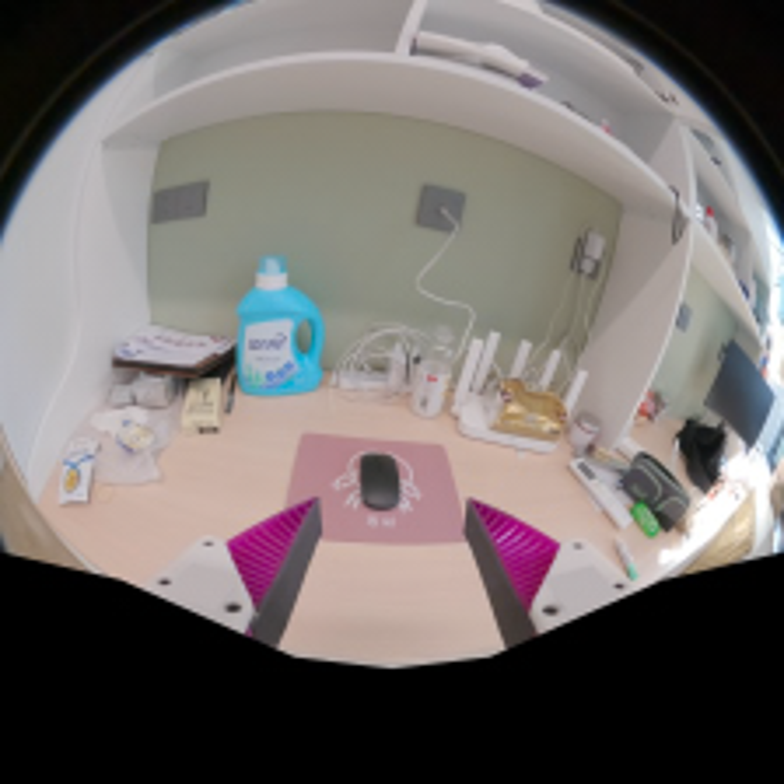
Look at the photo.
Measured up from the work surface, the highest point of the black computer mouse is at 0.023 m.
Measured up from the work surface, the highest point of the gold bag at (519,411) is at 0.109 m.
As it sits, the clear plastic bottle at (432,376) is 0.179 m tall.
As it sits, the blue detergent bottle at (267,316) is 0.260 m tall.
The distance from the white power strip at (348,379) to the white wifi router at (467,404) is 0.263 m.
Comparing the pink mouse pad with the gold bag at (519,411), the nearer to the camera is the pink mouse pad.
